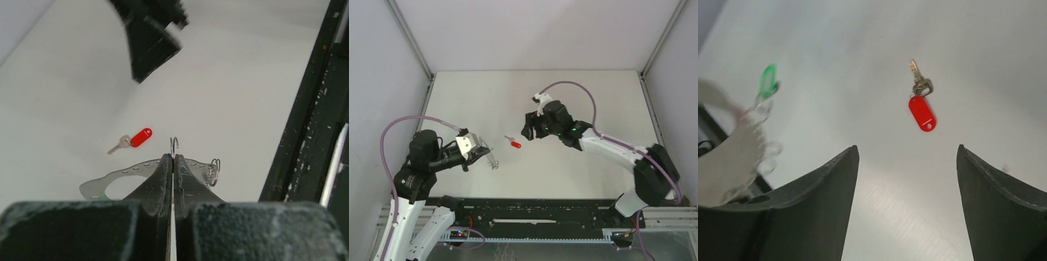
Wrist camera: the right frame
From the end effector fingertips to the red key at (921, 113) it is 16.1 centimeters.
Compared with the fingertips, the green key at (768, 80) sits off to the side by 23.8 centimeters left.
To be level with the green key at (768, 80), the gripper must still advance 24.0 centimeters.
